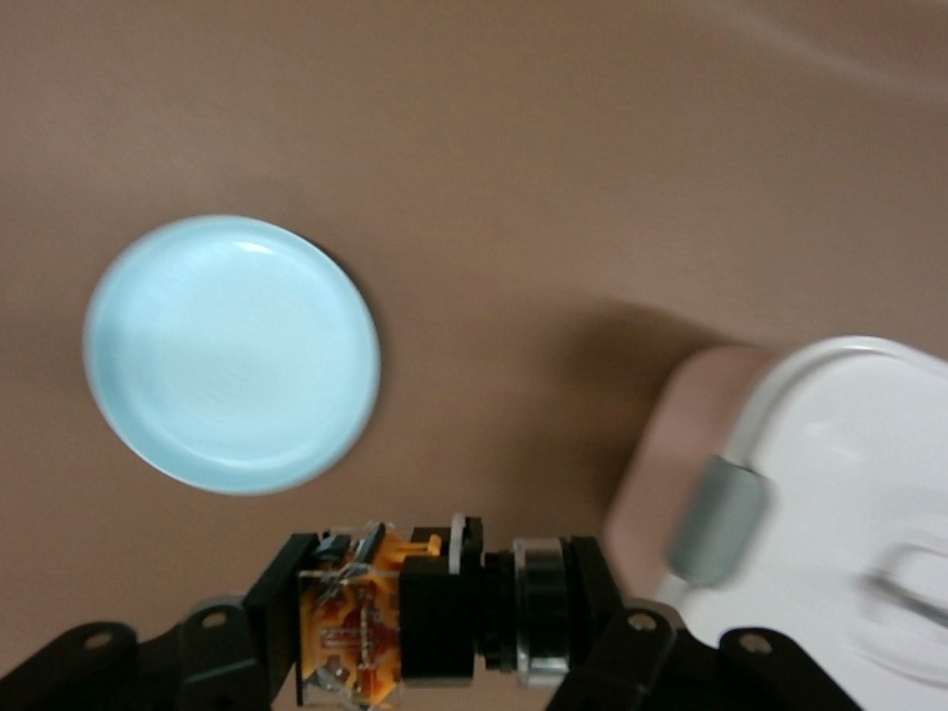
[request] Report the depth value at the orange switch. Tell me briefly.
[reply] The depth is 5 in.
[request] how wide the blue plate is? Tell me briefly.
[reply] Somewhere near 7 in.
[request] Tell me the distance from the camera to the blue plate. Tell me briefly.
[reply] 15 in.
